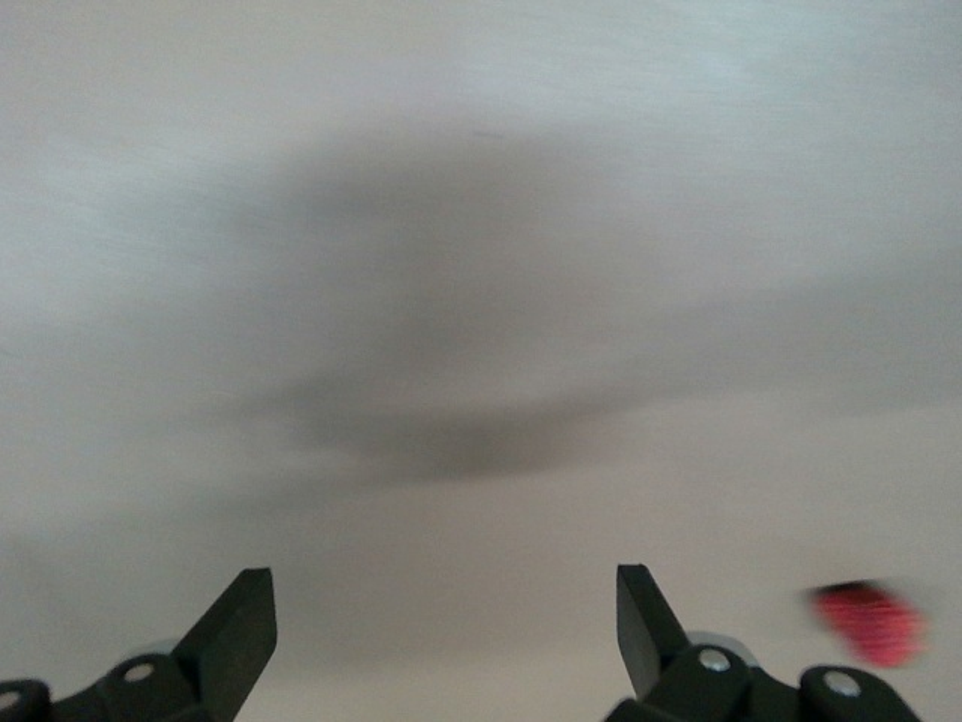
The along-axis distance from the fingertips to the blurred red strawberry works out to 75 millimetres.
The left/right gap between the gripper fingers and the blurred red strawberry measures 176 millimetres to the right.
